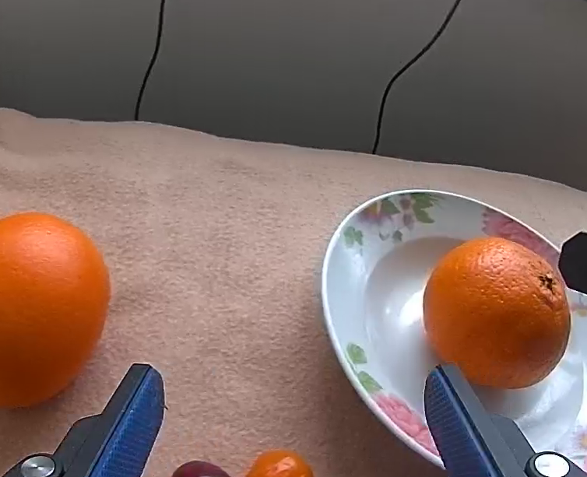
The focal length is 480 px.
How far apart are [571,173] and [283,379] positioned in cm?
58.6

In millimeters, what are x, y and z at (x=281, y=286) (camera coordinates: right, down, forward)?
(-6, 24, 236)

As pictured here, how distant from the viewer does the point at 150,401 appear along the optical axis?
0.109 m

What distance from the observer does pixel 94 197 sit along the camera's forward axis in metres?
0.245

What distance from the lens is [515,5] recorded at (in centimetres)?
41.5

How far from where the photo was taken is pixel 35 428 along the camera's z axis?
0.155 meters

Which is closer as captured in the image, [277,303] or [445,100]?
[277,303]

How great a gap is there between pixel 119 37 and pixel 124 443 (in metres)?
0.386

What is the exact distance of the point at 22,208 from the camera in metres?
0.226

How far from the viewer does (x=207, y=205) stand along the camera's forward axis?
265mm

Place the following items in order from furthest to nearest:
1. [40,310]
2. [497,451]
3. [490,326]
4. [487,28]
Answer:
[487,28] → [490,326] → [40,310] → [497,451]

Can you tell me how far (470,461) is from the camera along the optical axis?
7.6 centimetres

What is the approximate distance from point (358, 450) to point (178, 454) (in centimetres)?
7.3

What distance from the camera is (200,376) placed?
191mm

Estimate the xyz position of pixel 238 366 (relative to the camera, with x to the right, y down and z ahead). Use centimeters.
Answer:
(-2.4, 5.5, 19.9)

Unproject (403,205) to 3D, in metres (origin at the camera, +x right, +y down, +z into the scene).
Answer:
(0.061, -0.019, 0.262)

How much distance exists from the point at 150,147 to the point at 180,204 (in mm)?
53

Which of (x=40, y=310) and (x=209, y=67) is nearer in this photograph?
(x=40, y=310)

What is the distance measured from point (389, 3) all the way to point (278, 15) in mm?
105

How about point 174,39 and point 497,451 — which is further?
point 174,39

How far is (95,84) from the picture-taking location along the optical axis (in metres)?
0.408

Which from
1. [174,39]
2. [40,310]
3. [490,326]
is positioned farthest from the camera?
[174,39]

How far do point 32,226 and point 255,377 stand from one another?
110 mm
